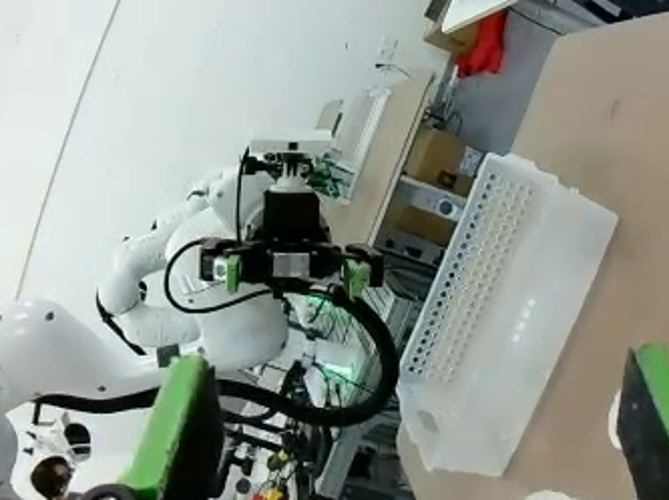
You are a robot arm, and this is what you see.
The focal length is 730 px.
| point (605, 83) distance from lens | 2.3 feet. |
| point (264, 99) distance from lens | 15.1 feet. |
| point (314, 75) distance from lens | 15.1 feet. |
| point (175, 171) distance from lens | 15.3 feet. |
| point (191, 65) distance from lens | 14.8 feet. |
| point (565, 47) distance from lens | 2.8 feet. |
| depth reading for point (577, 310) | 2.0 feet. |
